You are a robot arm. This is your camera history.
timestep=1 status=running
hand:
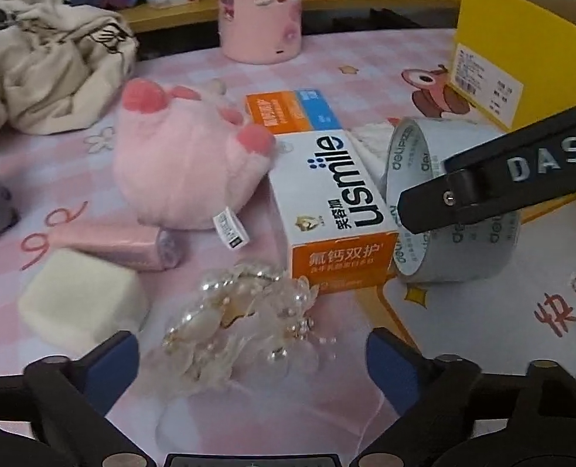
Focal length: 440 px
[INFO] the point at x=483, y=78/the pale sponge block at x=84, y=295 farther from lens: the point at x=483, y=78
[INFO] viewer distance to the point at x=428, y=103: 38.0 centimetres
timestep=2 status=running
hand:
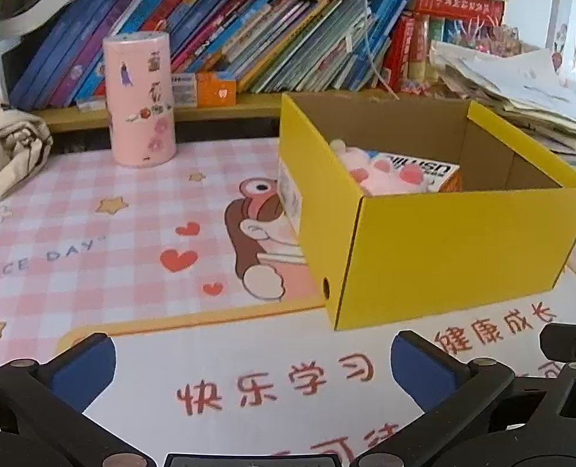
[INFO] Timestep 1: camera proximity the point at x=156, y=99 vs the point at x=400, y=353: the point at x=400, y=353
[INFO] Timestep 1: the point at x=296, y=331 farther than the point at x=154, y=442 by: 3.2 centimetres
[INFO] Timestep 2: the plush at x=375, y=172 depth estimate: 34.6 centimetres
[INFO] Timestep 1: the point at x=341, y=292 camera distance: 22.6 centimetres
